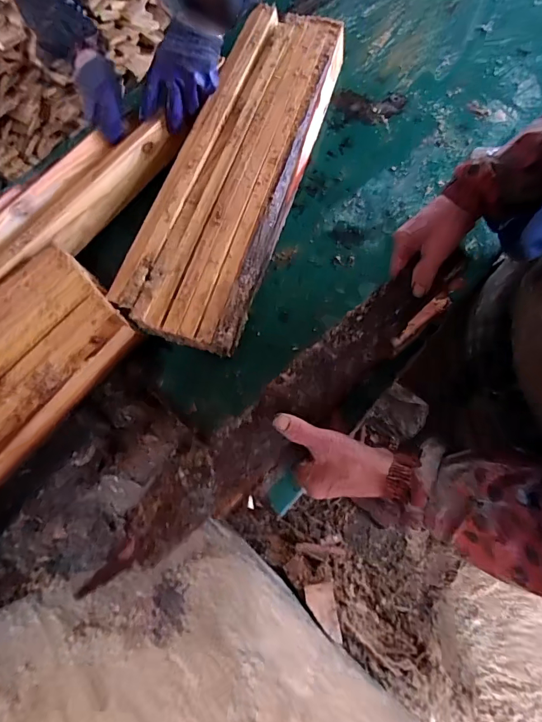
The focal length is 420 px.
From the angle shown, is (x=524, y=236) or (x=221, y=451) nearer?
(x=524, y=236)

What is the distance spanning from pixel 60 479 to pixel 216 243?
34.6 centimetres

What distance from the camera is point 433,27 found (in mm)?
645

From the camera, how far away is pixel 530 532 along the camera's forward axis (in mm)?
362

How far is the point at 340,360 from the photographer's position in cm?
48.3

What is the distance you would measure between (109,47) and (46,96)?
317mm

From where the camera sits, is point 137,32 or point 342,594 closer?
point 342,594

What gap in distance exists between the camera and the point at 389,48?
0.650 metres

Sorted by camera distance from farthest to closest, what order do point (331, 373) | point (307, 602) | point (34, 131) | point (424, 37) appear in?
point (34, 131)
point (307, 602)
point (424, 37)
point (331, 373)

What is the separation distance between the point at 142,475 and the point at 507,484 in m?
0.500

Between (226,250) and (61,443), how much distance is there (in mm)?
309

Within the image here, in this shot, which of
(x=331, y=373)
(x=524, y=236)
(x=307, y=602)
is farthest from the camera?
(x=307, y=602)

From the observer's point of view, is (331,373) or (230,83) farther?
(230,83)

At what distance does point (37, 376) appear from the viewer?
0.501 m

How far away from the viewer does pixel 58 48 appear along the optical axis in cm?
55.6

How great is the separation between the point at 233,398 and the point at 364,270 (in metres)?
0.250

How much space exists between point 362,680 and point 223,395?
902 mm

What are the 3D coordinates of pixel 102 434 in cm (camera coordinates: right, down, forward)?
(-21.3, 8.2, 58.3)

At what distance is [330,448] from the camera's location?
45.0cm

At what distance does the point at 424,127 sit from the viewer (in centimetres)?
60.4

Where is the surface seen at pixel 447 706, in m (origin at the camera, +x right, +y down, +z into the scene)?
(0.450, 0.830, 1.193)

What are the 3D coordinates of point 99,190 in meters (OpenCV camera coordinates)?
(-0.245, -0.252, 0.585)

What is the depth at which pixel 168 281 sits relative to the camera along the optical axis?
0.533 meters
